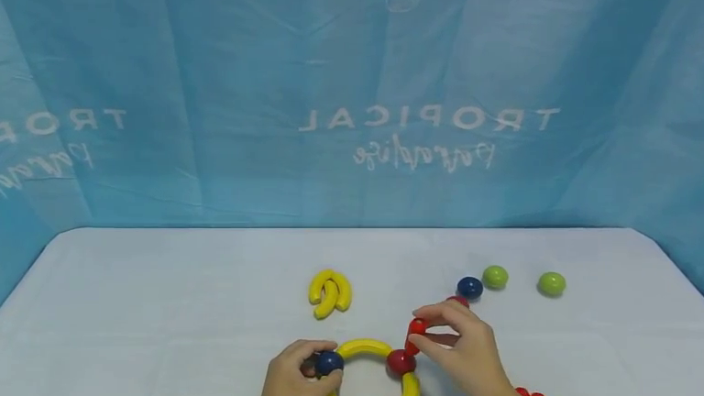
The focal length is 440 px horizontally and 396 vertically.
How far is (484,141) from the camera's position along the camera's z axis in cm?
68.0

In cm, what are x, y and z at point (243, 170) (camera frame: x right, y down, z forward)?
(-17.5, -5.0, 69.9)

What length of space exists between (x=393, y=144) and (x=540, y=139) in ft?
0.71

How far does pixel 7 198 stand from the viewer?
59.8 cm

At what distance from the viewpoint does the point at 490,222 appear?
0.82 meters

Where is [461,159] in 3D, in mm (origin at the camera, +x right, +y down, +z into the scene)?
(168, -66, 703)

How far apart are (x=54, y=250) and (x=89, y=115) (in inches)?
10.49

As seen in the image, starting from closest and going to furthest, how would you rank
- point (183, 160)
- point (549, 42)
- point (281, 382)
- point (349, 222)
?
point (281, 382) → point (549, 42) → point (183, 160) → point (349, 222)

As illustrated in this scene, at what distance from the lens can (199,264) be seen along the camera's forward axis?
2.198 feet

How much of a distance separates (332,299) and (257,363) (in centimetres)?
15.1

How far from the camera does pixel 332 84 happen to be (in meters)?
0.62

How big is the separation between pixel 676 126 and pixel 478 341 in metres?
0.47

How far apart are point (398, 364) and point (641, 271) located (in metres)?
0.43

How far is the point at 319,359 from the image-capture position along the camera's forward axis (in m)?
0.53

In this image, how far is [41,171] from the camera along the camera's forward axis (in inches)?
25.16

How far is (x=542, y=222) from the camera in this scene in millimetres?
829

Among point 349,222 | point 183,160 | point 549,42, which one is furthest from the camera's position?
point 349,222

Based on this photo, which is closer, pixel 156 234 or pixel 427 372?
pixel 427 372

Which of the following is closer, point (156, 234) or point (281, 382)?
point (281, 382)

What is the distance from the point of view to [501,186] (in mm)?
757

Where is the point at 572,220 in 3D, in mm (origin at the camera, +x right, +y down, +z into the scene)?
(385, 45, 816)

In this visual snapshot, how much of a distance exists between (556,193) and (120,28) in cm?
71.0

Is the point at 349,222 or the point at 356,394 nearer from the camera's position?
the point at 356,394
